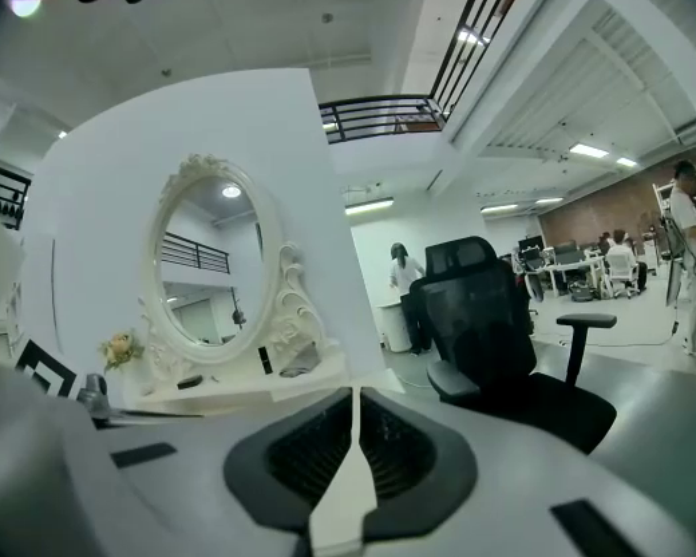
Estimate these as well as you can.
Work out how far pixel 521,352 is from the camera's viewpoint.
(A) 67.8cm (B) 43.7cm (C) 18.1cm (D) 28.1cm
A
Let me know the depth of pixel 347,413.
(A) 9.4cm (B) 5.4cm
A
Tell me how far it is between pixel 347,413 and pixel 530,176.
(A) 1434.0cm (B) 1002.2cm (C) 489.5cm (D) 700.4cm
C
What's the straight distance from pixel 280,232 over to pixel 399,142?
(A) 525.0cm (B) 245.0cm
B
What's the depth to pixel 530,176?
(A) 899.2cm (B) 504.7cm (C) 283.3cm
C
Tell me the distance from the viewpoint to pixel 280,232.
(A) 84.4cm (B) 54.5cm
B
